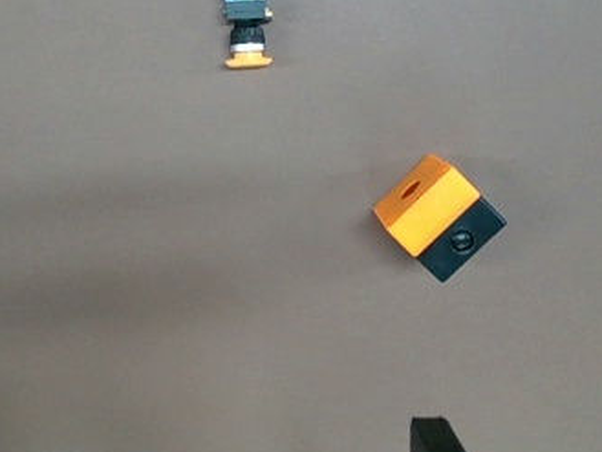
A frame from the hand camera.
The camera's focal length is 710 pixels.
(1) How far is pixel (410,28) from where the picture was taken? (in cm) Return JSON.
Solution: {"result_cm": 59}
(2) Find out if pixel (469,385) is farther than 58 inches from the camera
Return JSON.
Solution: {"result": false}
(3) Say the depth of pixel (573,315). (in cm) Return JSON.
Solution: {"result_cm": 67}
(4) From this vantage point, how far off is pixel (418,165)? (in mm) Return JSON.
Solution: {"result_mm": 621}
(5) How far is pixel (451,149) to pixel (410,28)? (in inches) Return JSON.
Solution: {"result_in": 4}
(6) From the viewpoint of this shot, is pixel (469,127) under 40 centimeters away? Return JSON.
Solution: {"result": false}
